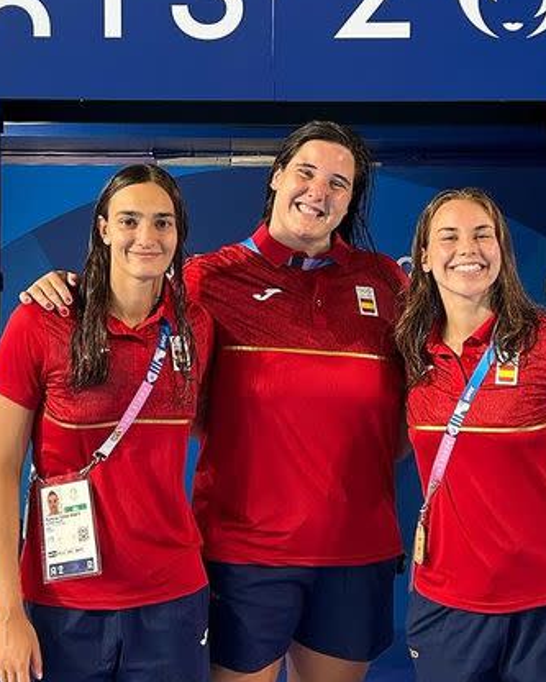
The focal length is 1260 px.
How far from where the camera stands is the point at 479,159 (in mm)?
5270

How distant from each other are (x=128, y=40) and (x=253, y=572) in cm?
178

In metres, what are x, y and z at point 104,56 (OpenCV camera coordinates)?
(-0.49, -0.82, 3.60)

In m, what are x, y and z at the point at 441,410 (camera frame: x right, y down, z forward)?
(0.31, 0.13, 2.36)

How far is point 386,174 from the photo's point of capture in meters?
5.43

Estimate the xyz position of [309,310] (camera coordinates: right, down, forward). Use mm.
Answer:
(70, -60, 2462)

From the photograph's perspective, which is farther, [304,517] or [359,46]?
[359,46]

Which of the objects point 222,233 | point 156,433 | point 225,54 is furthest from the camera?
point 222,233

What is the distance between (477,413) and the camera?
91.4 inches

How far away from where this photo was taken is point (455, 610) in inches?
94.0

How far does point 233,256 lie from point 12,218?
10.5 feet

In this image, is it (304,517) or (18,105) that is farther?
(18,105)

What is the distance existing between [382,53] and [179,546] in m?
1.82

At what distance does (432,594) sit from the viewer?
2429 millimetres

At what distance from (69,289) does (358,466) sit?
2.17ft

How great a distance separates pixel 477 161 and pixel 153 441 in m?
3.33

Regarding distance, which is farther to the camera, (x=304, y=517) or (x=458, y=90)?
(x=458, y=90)

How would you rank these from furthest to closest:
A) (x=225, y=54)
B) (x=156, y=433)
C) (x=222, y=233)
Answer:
(x=222, y=233) > (x=225, y=54) > (x=156, y=433)

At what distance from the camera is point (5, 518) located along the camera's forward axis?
2.25m

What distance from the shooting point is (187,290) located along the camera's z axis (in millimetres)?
2473

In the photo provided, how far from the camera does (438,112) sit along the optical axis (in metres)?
3.91

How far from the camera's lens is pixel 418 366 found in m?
2.40

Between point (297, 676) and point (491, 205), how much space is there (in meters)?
1.05
